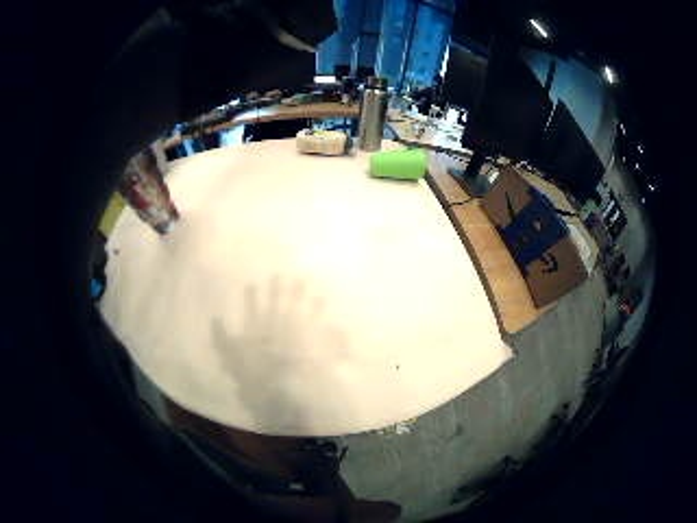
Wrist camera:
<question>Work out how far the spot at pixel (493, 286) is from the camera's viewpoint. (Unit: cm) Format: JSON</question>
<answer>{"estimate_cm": 33.5}</answer>
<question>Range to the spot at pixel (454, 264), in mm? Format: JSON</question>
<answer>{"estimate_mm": 322}</answer>
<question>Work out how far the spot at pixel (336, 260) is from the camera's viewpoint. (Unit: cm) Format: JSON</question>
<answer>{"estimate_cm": 29.9}</answer>
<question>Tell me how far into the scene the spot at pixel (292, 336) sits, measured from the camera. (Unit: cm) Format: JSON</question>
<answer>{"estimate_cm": 21.0}</answer>
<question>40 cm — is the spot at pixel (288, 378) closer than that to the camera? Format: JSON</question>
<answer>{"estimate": true}</answer>
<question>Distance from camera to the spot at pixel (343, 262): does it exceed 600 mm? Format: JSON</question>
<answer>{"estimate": false}</answer>
